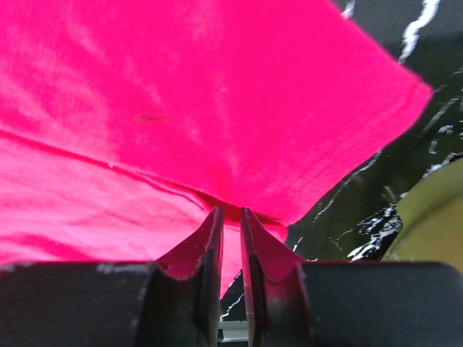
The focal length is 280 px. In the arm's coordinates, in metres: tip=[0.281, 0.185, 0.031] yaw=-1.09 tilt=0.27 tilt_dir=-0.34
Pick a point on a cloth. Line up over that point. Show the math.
Cloth: at (150, 113)
Spot straight below the gripper: (223, 186)
Offset right in the image ≈ -0.033 m
Offset up in the image ≈ 0.049 m
Image right, in the arm's axes = (cos(yaw), sin(yaw)) = (cos(-1.09), sin(-1.09)) = (0.462, -0.887)
Image up, in the arm's axes = (-sin(yaw), cos(yaw)) = (0.887, 0.462)
Move = offset right × image right + offset up × image up = -0.033 × (0.462, -0.887) + 0.049 × (0.887, 0.462) = (0.028, 0.052) m
New position = tip + move = (0.281, 0.185) + (0.028, 0.052) = (0.309, 0.237) m
Distance to move = √(0.028² + 0.052²) = 0.059 m
Already lined up (within 0.02 m)? 0.059 ≥ 0.02, so no
